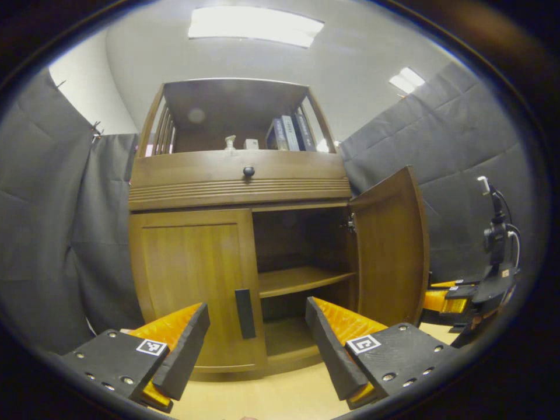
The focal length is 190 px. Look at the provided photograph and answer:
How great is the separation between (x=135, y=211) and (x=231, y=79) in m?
0.671

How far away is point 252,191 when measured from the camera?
36.1cm

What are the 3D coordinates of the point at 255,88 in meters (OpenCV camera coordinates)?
(-0.080, -0.582, 0.630)

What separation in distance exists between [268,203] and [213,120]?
2.328ft

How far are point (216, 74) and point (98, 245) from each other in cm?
218.2

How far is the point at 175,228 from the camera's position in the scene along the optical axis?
11.69 inches

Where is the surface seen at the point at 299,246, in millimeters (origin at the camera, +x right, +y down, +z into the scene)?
(82, 167, 744)

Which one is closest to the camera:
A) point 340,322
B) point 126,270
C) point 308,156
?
point 340,322

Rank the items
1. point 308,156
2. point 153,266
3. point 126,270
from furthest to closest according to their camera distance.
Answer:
point 126,270 > point 308,156 > point 153,266

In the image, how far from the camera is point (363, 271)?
380mm

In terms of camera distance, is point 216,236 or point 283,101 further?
point 283,101

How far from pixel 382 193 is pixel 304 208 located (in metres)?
0.168

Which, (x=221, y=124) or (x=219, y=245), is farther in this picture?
(x=221, y=124)

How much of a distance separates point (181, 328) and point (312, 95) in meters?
0.832

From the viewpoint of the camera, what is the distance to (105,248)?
63.2cm

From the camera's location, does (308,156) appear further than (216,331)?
Yes

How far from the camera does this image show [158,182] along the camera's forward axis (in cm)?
31.7

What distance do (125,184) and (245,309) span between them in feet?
3.513

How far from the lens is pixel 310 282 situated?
16.20 inches

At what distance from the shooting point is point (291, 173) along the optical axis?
0.404 m

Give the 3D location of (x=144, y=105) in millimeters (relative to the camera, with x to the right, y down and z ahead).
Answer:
(-1698, -1588, 1584)

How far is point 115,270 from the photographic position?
63.1 centimetres

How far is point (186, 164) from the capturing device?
34.5 cm
